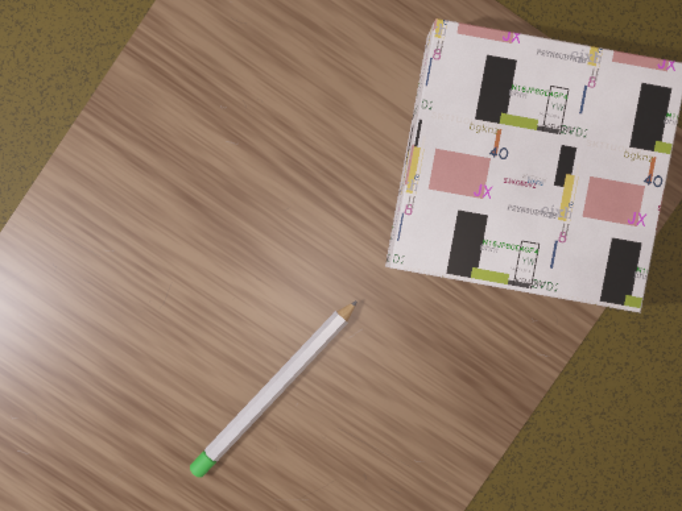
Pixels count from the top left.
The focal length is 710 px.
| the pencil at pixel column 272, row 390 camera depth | 38.4 cm |
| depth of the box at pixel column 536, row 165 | 36.4 cm |
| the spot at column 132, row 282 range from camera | 39.1 cm |
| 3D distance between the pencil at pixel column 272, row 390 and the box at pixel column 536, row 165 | 18.3 cm |
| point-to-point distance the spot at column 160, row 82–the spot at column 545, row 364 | 26.6 cm |
